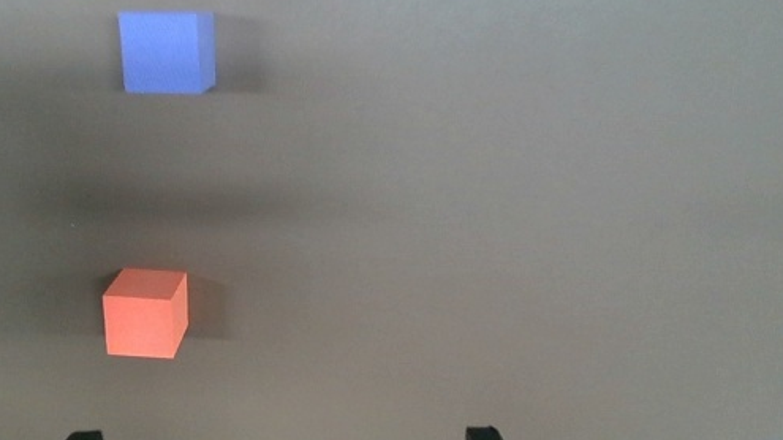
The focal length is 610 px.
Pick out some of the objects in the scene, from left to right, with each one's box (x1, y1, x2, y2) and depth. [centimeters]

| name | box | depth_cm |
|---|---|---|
| orange cube | [103, 267, 188, 359] | 54.3 |
| blue cube | [119, 11, 215, 93] | 46.7 |

